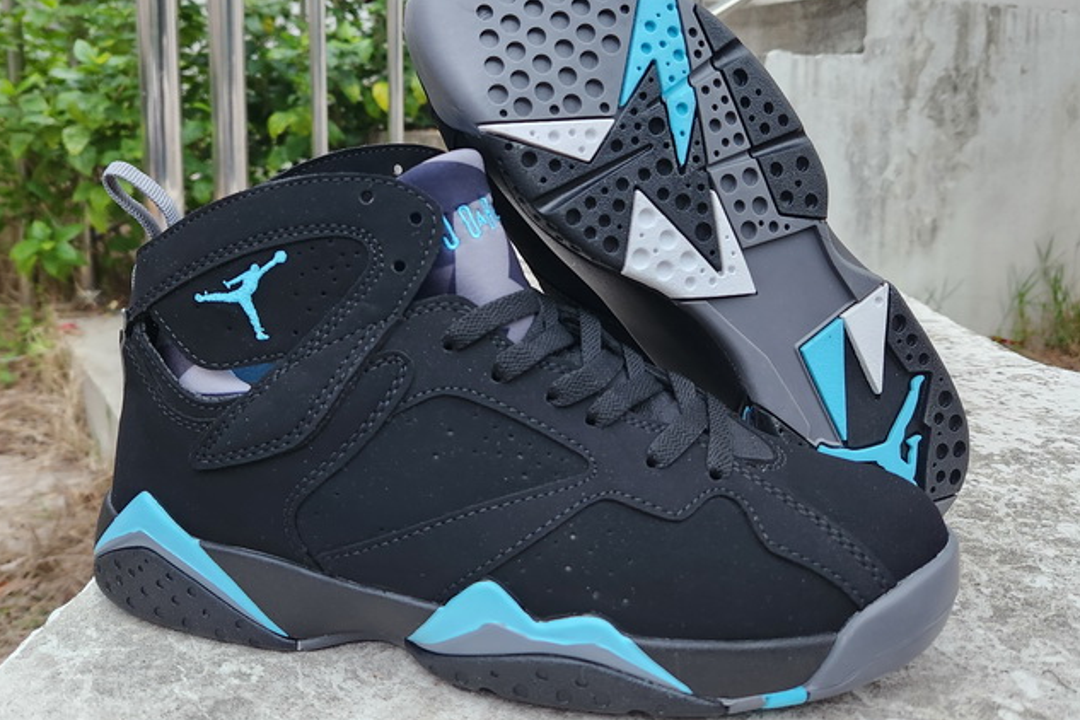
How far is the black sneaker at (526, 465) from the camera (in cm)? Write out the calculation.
Edges: (96, 530), (956, 541)
Physical span across the line of sight ≈ 29.1 cm
Span in pixels = √((956 − 96)² + (541 − 530)²) = 860 px
Focal length ≈ 910 px
Distance = focal length × physical span / span in pixels = 910 × 29.1 / 860 = 30.8 cm
